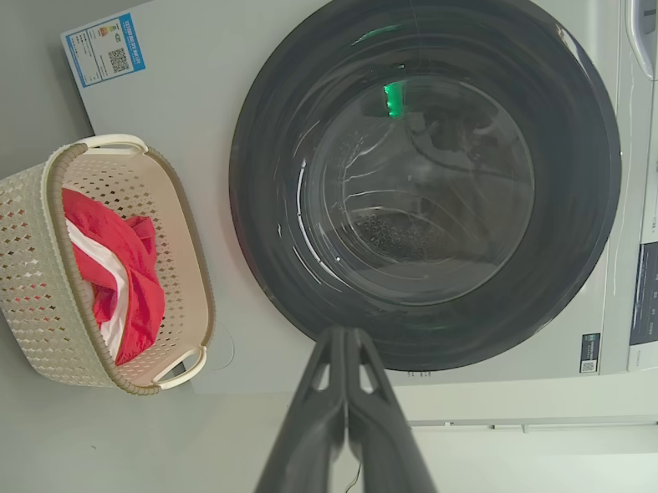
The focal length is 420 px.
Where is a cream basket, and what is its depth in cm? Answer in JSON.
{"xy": [108, 165], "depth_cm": 47.7}
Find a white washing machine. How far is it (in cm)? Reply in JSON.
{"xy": [435, 134], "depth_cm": 49.8}
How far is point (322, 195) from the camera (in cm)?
53.7
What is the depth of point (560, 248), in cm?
46.4
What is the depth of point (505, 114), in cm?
47.0
